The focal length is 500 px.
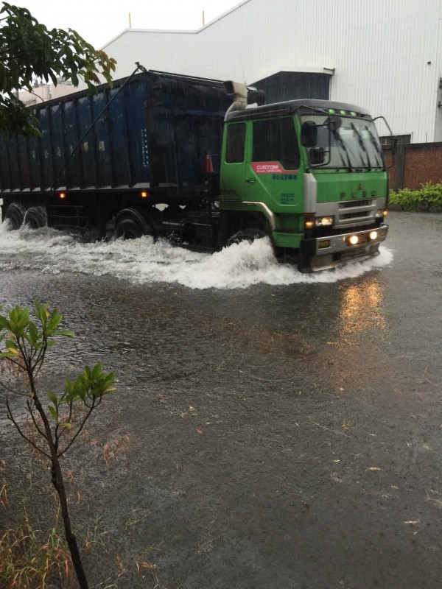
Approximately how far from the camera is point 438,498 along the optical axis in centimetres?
271

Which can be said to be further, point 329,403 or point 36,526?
point 329,403

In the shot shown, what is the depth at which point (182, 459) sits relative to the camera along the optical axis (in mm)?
3125

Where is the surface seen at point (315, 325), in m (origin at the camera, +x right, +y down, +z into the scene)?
(1.08, 0.36, 5.75)

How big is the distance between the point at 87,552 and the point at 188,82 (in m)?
8.95

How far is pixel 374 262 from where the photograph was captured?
9.06 meters

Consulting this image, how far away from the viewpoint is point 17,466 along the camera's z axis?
3076 millimetres

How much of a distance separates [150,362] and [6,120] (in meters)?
2.48

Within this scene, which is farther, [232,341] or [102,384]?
[232,341]

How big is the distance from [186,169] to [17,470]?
7.50m

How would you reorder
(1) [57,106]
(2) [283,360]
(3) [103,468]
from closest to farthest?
(3) [103,468]
(2) [283,360]
(1) [57,106]

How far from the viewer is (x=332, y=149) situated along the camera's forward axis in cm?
759

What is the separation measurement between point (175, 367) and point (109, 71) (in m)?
2.51

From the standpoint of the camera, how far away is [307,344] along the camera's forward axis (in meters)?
5.13

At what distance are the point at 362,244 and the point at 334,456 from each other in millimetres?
5736

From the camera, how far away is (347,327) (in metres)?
5.63

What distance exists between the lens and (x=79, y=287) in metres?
7.93

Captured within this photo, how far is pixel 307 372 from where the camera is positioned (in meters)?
4.43

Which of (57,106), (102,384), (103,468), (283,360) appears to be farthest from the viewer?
(57,106)

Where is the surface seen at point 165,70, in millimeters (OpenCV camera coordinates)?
(-3551, -14321, 32094)

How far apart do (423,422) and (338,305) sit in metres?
3.10

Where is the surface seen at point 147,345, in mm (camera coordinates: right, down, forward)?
(-759, 530, 5203)

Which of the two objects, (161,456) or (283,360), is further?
(283,360)
